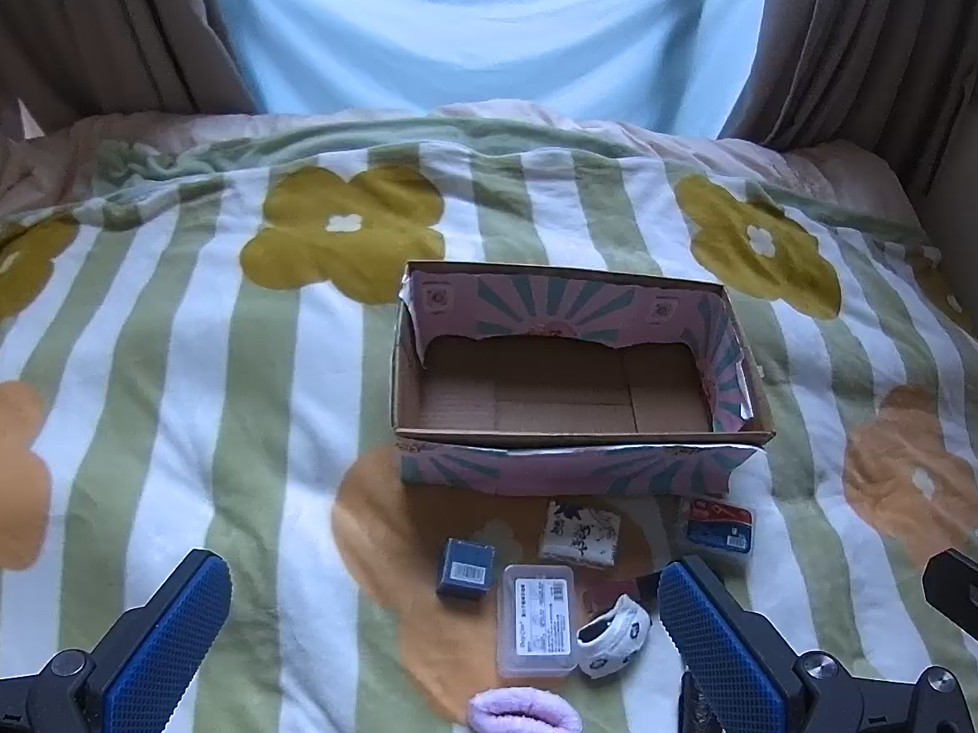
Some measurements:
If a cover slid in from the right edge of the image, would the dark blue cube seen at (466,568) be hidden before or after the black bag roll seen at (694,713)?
after
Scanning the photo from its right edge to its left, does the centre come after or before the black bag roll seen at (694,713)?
after
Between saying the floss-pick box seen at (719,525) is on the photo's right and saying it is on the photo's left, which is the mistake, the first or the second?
the second
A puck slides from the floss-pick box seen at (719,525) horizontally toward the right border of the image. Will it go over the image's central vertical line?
no
